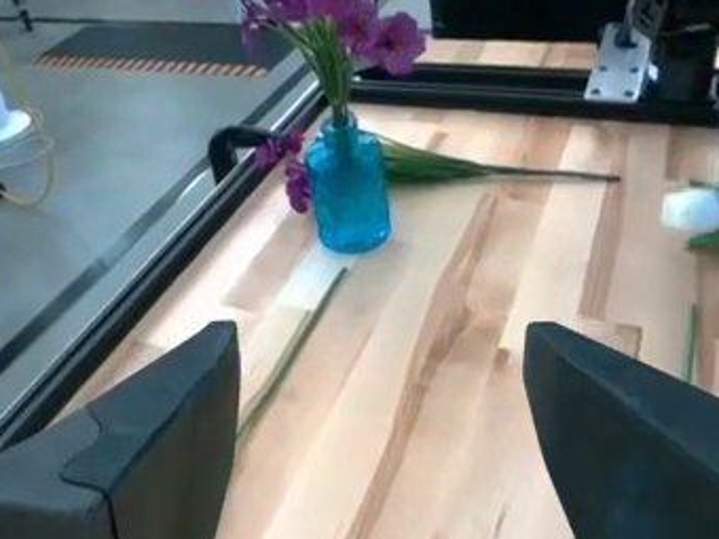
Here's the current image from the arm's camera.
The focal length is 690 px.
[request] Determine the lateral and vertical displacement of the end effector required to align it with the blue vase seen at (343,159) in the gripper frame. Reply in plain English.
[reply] Shift 0.4 cm right and 7.5 cm down.
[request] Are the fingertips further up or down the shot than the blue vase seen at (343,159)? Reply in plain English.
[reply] The fingertips are further down in the shot.
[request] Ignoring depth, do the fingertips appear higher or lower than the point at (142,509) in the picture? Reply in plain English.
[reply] The fingertips are higher in the picture.
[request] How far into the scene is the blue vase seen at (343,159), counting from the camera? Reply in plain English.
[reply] That's 53.6 cm.
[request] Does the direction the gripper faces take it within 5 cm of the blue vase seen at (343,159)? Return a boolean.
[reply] False
